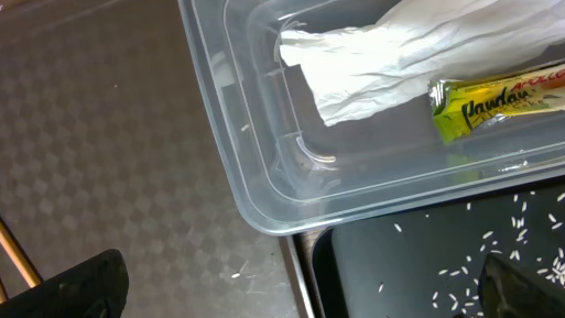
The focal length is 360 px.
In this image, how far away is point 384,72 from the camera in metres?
0.22

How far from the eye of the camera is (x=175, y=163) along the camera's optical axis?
0.922 feet

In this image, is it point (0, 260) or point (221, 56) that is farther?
point (0, 260)

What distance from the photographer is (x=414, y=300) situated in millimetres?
256

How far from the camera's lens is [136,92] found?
0.922ft

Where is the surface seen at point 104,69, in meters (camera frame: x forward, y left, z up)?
(0.284, 0.140, 0.070)

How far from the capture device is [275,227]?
161mm

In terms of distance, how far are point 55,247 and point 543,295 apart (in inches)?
13.73

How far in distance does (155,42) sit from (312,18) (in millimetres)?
120

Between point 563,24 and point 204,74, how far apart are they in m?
0.21

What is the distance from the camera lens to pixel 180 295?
29.4cm

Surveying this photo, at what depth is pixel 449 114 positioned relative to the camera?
8.35 inches

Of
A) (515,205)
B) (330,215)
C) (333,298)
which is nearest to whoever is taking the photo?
(330,215)

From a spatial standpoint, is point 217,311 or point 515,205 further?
point 217,311

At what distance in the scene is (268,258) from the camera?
0.899 ft

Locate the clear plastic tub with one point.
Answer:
(247,175)

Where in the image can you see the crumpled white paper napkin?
(446, 22)

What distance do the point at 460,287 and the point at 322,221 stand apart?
6.09 inches

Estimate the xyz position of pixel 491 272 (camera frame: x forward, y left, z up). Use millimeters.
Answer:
(88, -53, -29)
